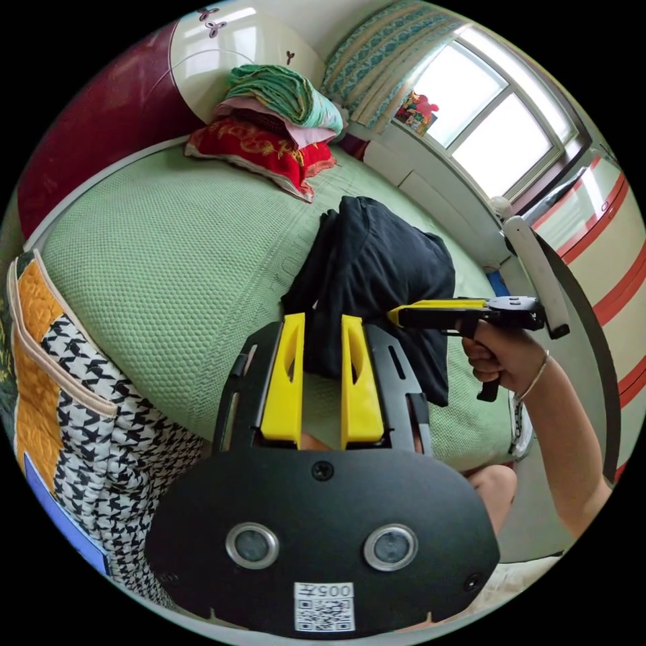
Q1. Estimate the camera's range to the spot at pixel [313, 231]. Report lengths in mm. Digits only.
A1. 383

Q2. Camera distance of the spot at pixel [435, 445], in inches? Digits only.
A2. 12.4

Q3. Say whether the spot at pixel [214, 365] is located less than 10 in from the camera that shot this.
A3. yes

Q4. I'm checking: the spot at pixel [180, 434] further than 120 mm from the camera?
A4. yes

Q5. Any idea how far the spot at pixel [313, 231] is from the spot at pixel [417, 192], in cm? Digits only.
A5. 146.8

